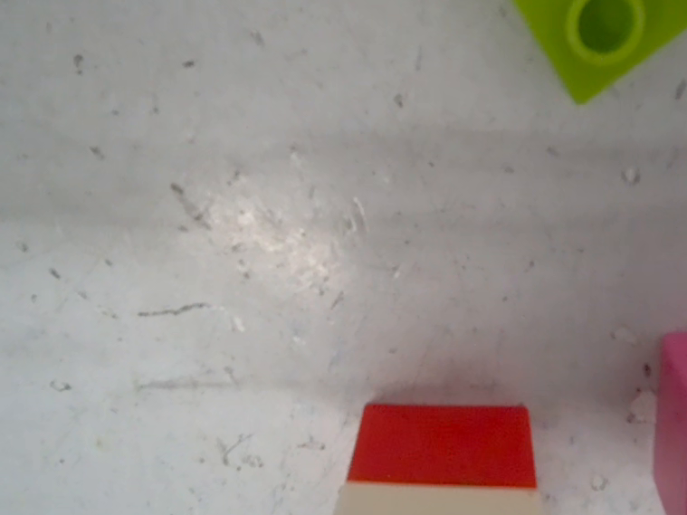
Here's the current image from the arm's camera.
Q1. For this image, determine the depth of the point at [366, 395]. Give it in cm. Leave out the unit.
A1. 11.6

Q2. Which sits closer to the camera, the point at [482, 481] or the point at [591, 474], in this frame?
A2. point at [482, 481]

Q3. Find the red brick and give the pixel.
A3. [443, 444]

